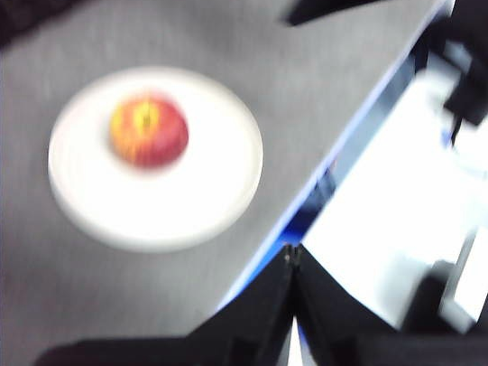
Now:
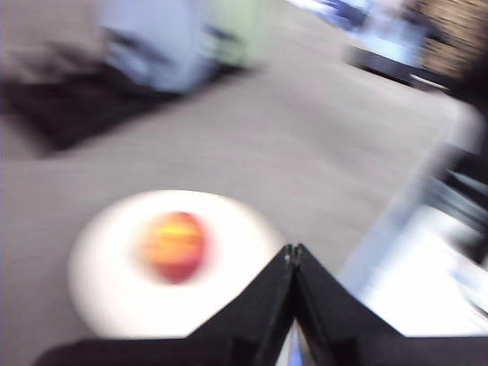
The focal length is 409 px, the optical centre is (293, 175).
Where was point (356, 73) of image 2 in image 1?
out of view
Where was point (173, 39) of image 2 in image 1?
out of view
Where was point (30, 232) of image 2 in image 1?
out of view
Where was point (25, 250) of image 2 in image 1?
out of view
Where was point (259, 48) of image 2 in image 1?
out of view
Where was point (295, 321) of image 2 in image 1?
on the gripper
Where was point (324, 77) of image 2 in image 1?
out of view
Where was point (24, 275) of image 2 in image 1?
out of view
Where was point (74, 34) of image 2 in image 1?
out of view
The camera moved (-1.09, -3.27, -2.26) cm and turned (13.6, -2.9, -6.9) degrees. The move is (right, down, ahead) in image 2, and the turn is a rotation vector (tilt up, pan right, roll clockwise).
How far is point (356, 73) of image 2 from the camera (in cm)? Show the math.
Match in image 1: out of view, so can't triangulate
Depth ≈ 83.8 cm
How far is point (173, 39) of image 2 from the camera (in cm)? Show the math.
Match in image 1: out of view, so can't triangulate
Depth ≈ 61.3 cm
